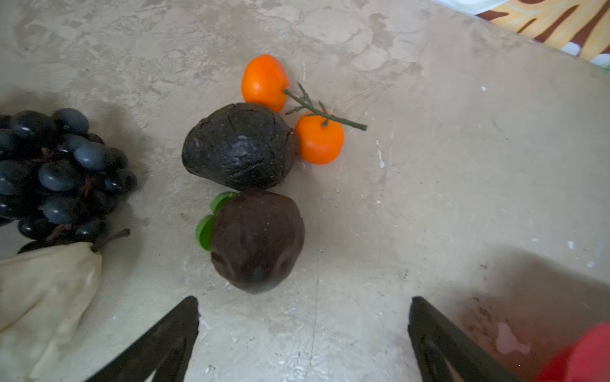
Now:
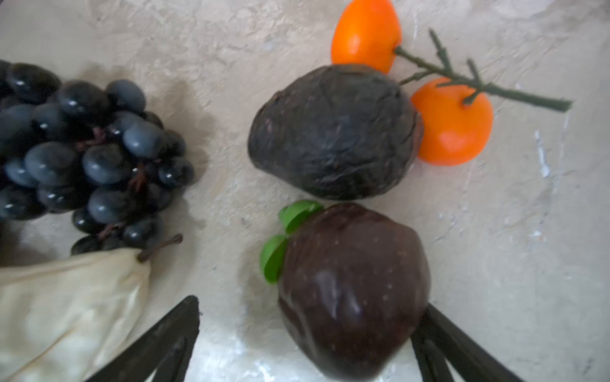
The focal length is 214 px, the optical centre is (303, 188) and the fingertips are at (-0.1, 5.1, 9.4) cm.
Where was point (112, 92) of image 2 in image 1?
[59, 119]
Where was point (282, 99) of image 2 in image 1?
[205, 125]
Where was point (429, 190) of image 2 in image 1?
[316, 181]
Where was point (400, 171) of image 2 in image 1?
[281, 166]
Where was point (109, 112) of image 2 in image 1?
[57, 135]
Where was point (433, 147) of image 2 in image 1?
[310, 153]
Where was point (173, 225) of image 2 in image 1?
[119, 225]
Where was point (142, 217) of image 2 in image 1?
[91, 219]
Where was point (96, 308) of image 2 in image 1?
[58, 285]
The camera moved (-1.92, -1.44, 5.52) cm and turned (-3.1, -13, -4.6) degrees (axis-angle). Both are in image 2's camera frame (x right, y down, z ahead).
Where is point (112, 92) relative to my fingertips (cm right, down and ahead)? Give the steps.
In image 1: (59, 119)
Lens distortion: small
Corrected for the turn = (59, 119) rotated by (3.1, 13, 4.6) degrees = (151, 106)
Parallax in x = 151 − 112 = 39 px
Pixels from centre = 151 − 303 = -152 px
Depth = (focal length × move right − pixels from centre × move ahead) ÷ parallax = (214 × (-1.92) − (-152) × 5.52) ÷ 39 = (-410.88 − (-839.04)) ÷ 39 = 428.16 ÷ 39 = 11.0 cm
Right of the camera ≈ -9.8 cm
Down from the camera ≈ -4.6 cm
Offset = (right, down, depth) − fingertips = (-9.8, -4.6, 11.0) − (-0.1, 5.1, 9.4) = (-9.7, -9.7, 1.6) cm
Is that point where the fingertips would close? no
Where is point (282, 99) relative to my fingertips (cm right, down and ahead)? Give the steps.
In image 1: (205, 125)
Lens distortion: small
Corrected for the turn = (205, 125) rotated by (3.1, 13, 4.6) degrees = (263, 112)
Parallax in x = 263 − 282 = -19 px
Pixels from centre = 263 − 303 = -40 px
Depth = (focal length × move right − pixels from centre × move ahead) ÷ parallax = (214 × (-1.92) − (-40) × 5.52) ÷ (-19) = (-410.88 − (-220.8)) ÷ (-19) = -190.08 ÷ (-19) = 10.0 cm
Right of the camera ≈ -1.0 cm
Down from the camera ≈ -3.9 cm
Offset = (right, down, depth) − fingertips = (-1.0, -3.9, 10.0) − (-0.1, 5.1, 9.4) = (-0.9, -9.0, 0.6) cm
Is that point where the fingertips would close? no
